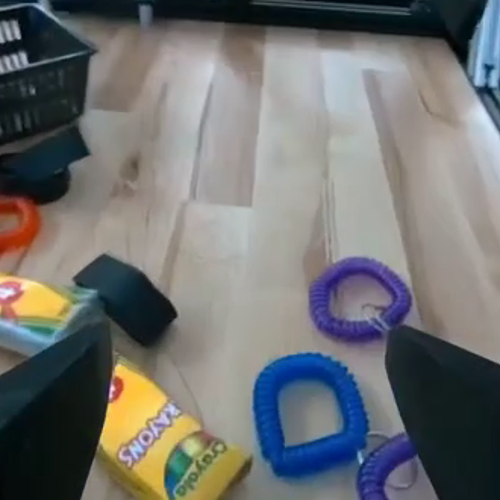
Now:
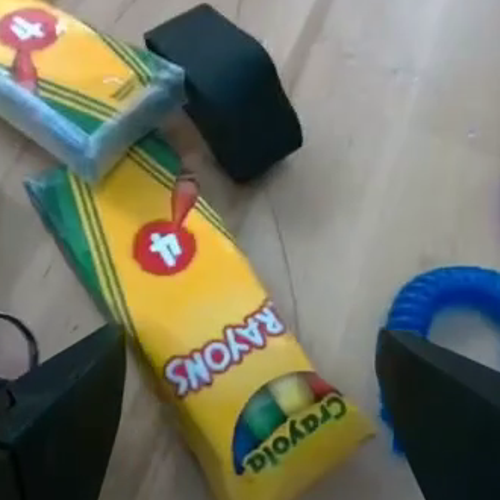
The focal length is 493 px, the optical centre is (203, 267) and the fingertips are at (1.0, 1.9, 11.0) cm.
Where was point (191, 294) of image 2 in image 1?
[126, 409]
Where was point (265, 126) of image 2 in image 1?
[150, 310]
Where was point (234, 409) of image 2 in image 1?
[161, 463]
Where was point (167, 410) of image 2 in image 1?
[128, 489]
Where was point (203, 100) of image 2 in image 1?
[112, 304]
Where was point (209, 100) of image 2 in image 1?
[115, 303]
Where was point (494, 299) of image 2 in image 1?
[314, 368]
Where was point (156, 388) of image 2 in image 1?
[116, 472]
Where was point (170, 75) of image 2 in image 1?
[89, 295]
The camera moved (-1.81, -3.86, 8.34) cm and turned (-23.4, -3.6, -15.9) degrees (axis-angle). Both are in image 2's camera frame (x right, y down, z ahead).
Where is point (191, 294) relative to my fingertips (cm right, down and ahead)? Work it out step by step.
Same point in image 1: (126, 409)
Lens distortion: small
Corrected for the turn = (126, 409) rotated by (23.4, 3.6, 15.9) degrees = (152, 184)
Disparity in y = 184 - 294 = -110 px
Pixels from centre = 184 - 267 = -83 px
Depth = (focal length * move down - pixels from centre * move ahead) / disparity = (493 * (-3.86) - (-83) * 8.34) / (-110) = (-1902.98 - (-692.22)) / (-110) = -1210.76 / (-110) = 11.0 cm
Right of the camera = (x - centre x) * depth / focal length = (191 - 203) * 11.0 / 493 = -0.3 cm
Down from the camera = (y - centre y) * depth / focal length = (294 - 267) * 11.0 / 493 = 0.6 cm
Offset = (right, down, depth) - fingertips = (-0.3, 0.6, 11.0) - (1.0, 1.9, 11.0) = (-1.3, -1.3, 0.0) cm
Is that point where the fingertips would close? maybe
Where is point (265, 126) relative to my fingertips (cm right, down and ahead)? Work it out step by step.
Same point in image 1: (150, 310)
Lens distortion: small
Corrected for the turn = (150, 310) rotated by (23.4, 3.6, 15.9) degrees = (198, 93)
Disparity in x = 198 - 265 = -67 px
Pixels from centre = 198 - 203 = -5 px
Depth = (focal length * move right - pixels from centre * move ahead) / disparity = (493 * (-1.81) - (-5) * 8.34) / (-67) = (-892.33 - (-41.7)) / (-67) = -850.63 / (-67) = 12.7 cm
Right of the camera = (x - centre x) * depth / focal length = (265 - 203) * 12.7 / 493 = 1.6 cm
Down from the camera = (y - centre y) * depth / focal length = (126 - 267) * 12.7 / 493 = -3.6 cm
Offset = (right, down, depth) - fingertips = (1.6, -3.6, 12.7) - (1.0, 1.9, 11.0) = (0.6, -5.5, 1.7) cm
Is that point where the fingertips would close? no
